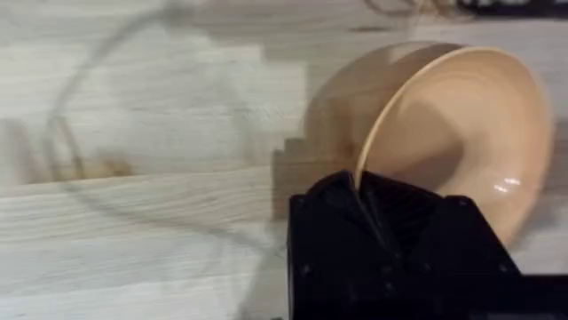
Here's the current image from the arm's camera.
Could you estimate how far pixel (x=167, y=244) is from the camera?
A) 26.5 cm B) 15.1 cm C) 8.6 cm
A)
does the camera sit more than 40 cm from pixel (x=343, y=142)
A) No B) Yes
A)
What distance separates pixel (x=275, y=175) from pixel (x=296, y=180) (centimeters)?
1.8 cm.
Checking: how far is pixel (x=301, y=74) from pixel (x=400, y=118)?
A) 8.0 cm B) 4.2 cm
A)
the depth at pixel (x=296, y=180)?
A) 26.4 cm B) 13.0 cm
A)
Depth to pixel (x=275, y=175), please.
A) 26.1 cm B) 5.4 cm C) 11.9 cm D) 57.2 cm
A)
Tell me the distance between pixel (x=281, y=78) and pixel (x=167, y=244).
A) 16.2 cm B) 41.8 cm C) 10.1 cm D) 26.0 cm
A)
